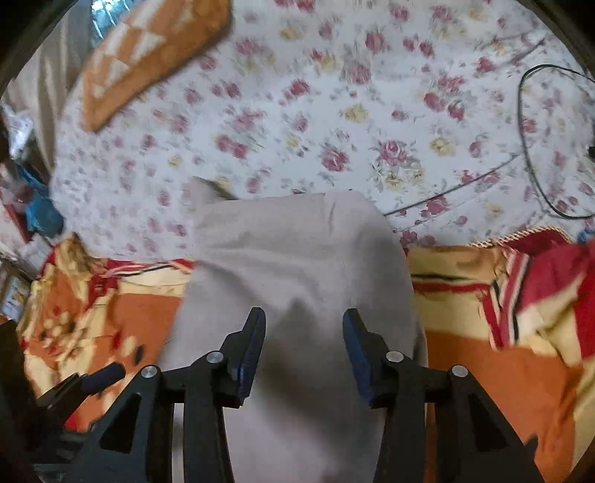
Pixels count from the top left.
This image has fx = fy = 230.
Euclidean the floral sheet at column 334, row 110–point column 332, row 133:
3 cm
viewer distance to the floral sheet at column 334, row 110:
21 cm
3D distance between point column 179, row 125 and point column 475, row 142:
38 cm
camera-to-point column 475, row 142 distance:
17 cm
